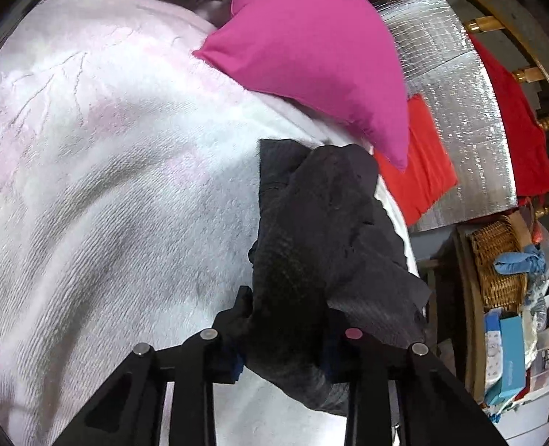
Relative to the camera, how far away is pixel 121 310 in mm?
87

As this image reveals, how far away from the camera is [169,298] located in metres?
0.108

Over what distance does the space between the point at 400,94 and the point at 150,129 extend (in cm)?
40.1

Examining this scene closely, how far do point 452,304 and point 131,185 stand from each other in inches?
49.74

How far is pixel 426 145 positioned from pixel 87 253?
2.974 feet

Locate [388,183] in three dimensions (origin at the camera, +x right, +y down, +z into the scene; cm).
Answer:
(34.9, -12.5, 61.8)

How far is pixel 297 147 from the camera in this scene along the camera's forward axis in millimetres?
217

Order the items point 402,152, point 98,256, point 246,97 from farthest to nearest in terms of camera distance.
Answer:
point 402,152, point 246,97, point 98,256

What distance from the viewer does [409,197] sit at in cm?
66.5

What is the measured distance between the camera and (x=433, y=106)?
61.1 centimetres

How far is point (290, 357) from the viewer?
0.271ft

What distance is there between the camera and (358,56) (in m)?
0.224

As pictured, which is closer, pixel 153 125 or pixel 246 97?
pixel 153 125

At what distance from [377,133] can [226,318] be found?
0.326m

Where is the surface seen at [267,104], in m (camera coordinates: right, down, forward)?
(-0.008, -0.137, 0.233)

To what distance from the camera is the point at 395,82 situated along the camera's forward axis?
0.961ft

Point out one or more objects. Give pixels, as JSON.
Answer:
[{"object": "wicker basket", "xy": [486, 269]}, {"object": "wooden railing", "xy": [533, 72]}, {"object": "dark grey ribbed garment", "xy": [314, 221]}, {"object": "silver quilted foil mat", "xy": [460, 112]}, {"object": "darker red cloth", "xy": [515, 130]}, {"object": "blue cloth", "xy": [522, 261]}]

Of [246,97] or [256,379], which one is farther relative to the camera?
[246,97]
